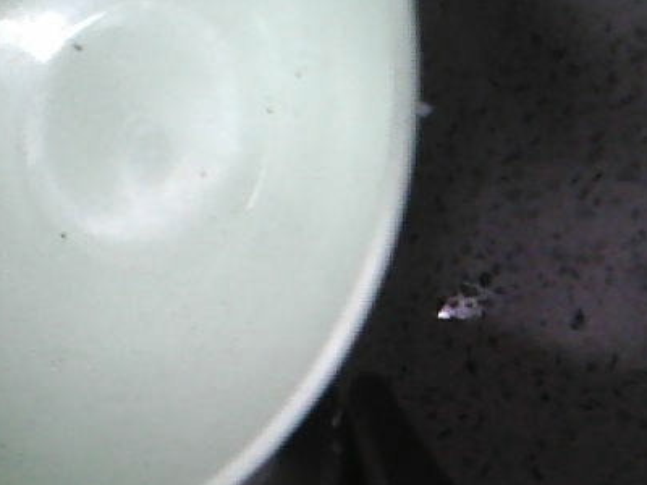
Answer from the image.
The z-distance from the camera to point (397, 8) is 9.4 cm.
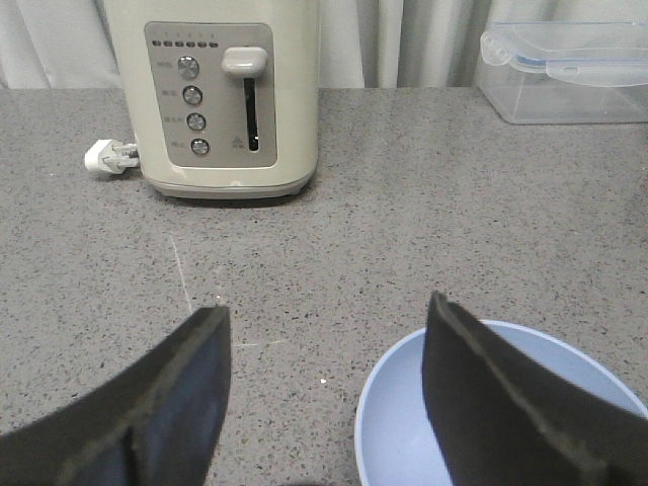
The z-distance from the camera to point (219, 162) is 38.7 cm.
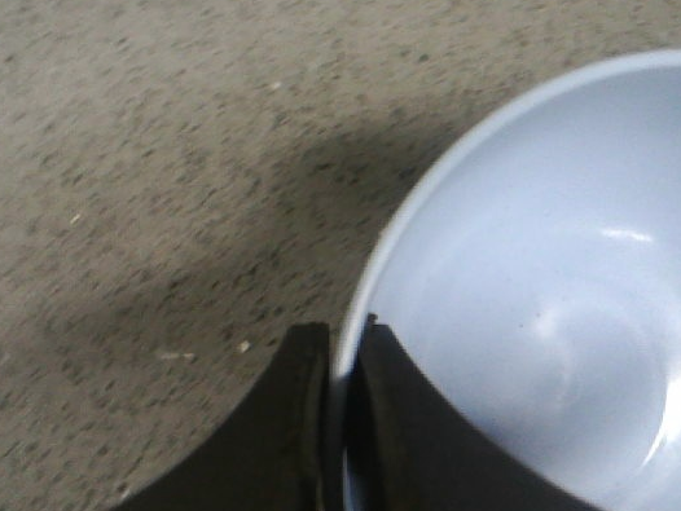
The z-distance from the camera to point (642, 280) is 16.2 cm.
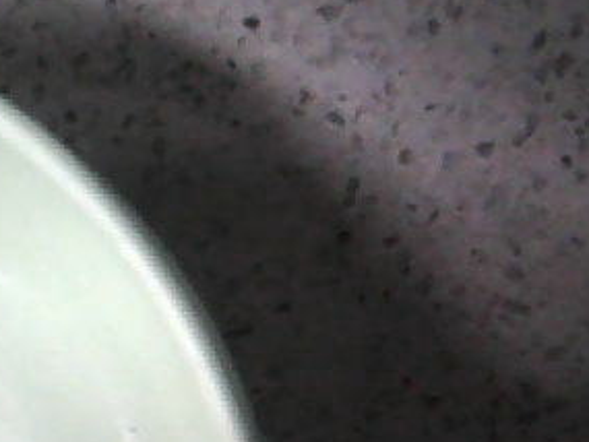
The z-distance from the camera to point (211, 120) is 15.5 cm.
